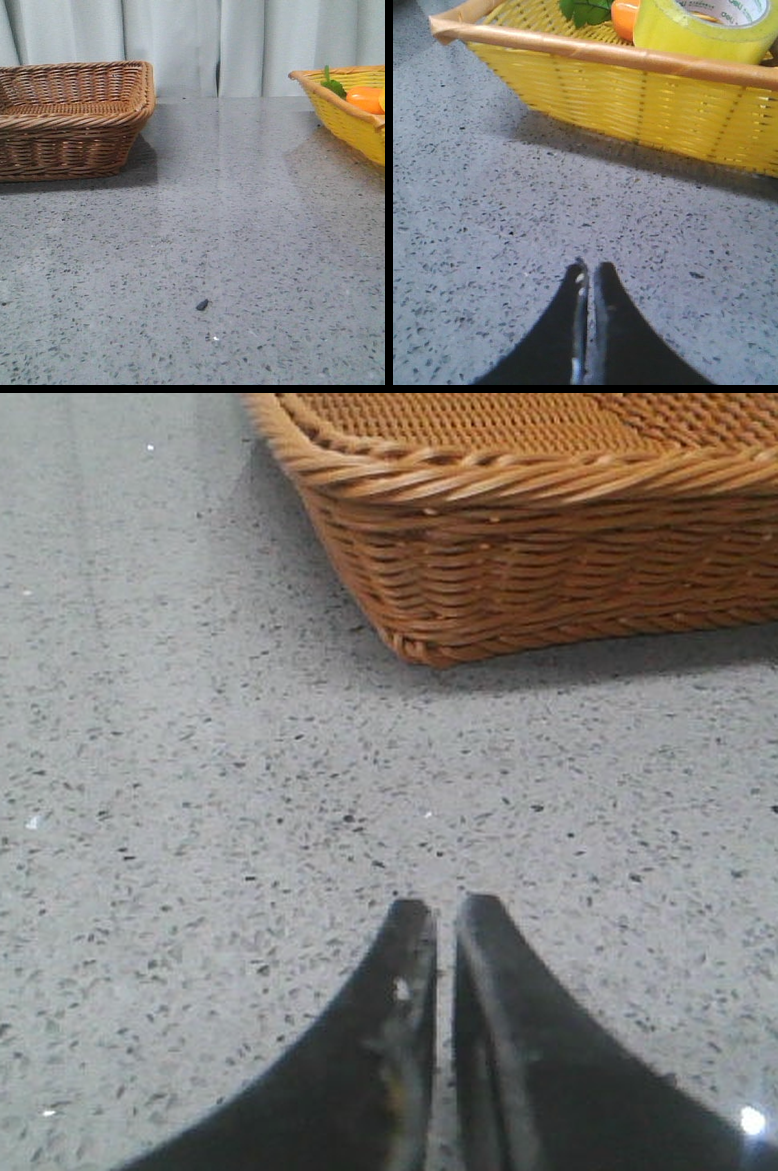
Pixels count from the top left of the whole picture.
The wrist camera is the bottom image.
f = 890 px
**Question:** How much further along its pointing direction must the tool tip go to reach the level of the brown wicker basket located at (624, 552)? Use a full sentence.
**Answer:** Measured along the approach axis, the fingertips are short of the brown wicker basket located at (624, 552) by 142 millimetres.

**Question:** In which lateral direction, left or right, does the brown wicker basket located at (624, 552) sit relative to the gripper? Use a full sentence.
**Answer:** The brown wicker basket located at (624, 552) lies to the gripper's right.

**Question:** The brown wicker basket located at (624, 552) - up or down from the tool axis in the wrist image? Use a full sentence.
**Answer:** Going by the hand-eye camera, the hand must shift toward the brown wicker basket located at (624, 552) up.

